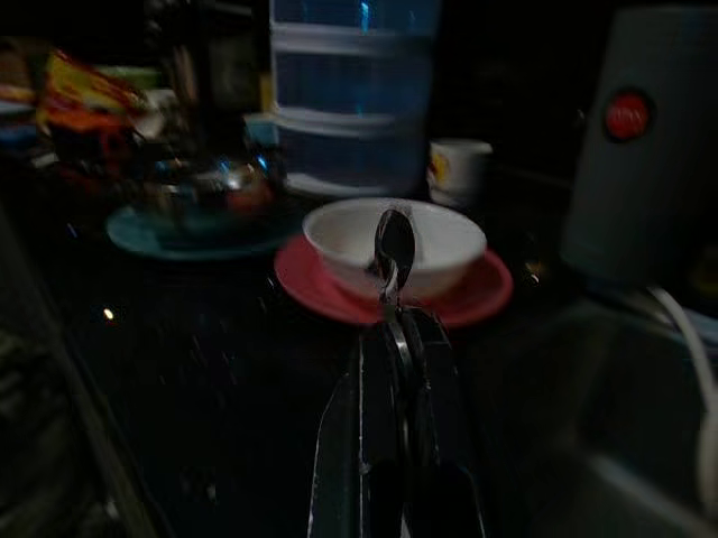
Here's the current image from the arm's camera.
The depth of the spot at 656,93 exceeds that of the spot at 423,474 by 31.3 centimeters.
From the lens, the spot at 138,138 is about 76.7 centimeters away.
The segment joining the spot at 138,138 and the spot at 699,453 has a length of 83.5 centimeters.
